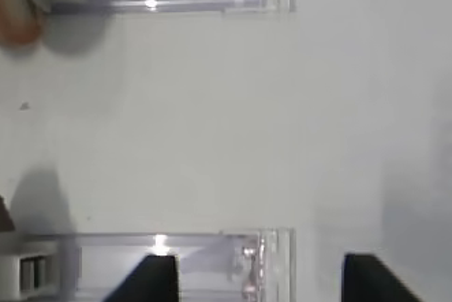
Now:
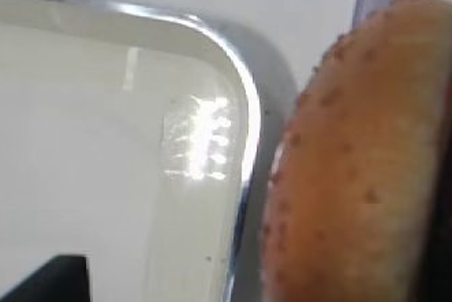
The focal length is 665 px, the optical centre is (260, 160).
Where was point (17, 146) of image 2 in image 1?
out of view
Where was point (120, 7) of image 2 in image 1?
out of view
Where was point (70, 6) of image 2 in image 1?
out of view
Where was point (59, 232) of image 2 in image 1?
out of view
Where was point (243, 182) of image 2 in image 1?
out of view
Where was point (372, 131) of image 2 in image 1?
out of view
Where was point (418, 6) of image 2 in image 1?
out of view
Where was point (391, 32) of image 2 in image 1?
out of view
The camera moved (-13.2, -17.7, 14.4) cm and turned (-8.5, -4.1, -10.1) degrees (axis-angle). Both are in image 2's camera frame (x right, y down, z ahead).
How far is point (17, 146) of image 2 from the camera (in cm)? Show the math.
Match in image 1: out of view, so can't triangulate
Estimated depth ≈ 22.1 cm
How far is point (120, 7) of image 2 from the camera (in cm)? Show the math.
Match in image 1: out of view, so can't triangulate
Estimated depth ≈ 18.7 cm
